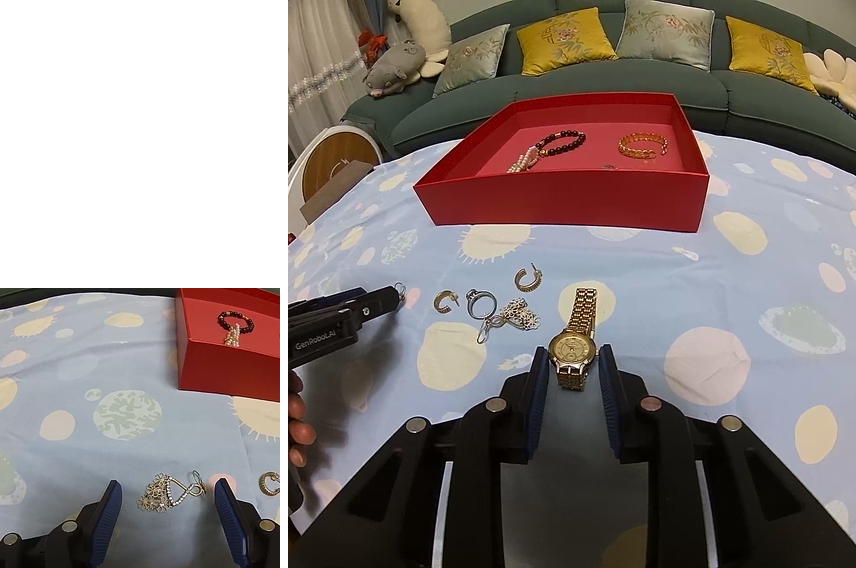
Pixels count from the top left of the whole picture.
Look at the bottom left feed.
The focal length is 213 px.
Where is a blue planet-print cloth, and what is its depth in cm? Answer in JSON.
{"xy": [31, 408], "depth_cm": 15.0}
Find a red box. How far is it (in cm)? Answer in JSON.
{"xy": [253, 374], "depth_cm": 15.6}
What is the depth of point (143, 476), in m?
0.13
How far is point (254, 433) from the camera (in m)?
0.16
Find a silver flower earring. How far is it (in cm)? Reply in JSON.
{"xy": [168, 494], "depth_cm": 12.5}
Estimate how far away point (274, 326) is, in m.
0.29
